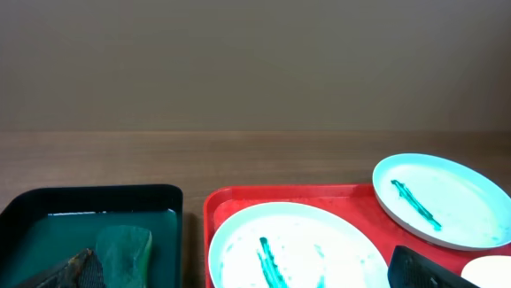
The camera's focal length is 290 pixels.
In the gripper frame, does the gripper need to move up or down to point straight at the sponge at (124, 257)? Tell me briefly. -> Move down.
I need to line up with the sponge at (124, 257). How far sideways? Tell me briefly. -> Maybe 4.5 inches to the left.
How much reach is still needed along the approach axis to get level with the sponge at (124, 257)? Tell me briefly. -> Looks like 5.1 inches.
